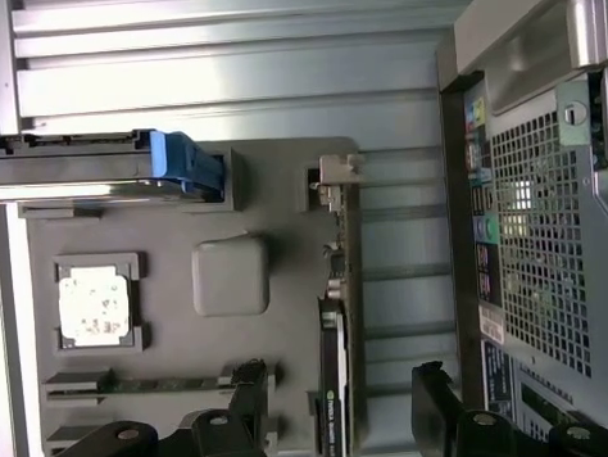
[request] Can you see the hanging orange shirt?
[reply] No.
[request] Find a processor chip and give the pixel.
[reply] (x=96, y=302)
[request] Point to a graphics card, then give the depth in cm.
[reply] (x=339, y=334), 26 cm
